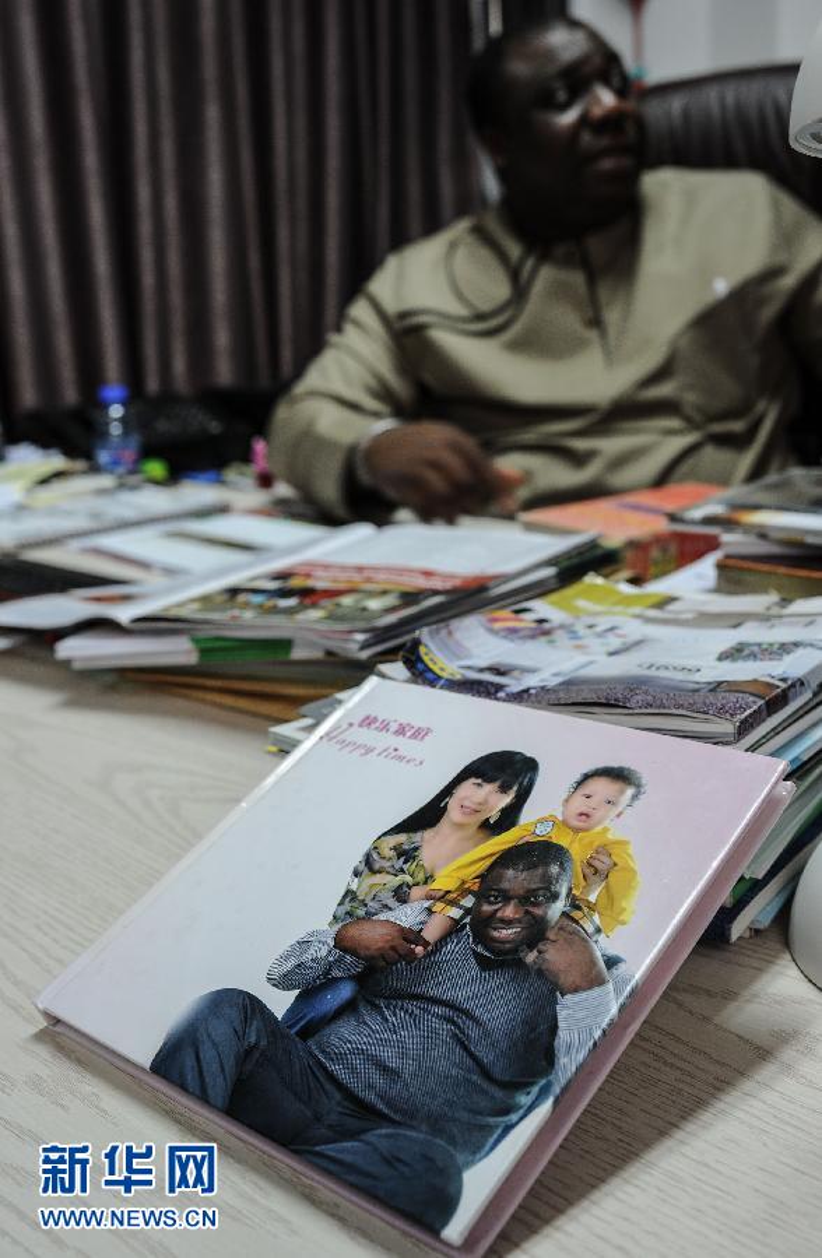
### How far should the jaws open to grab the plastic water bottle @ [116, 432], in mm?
approximately 68 millimetres

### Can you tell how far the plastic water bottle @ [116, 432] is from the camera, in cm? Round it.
approximately 234 centimetres

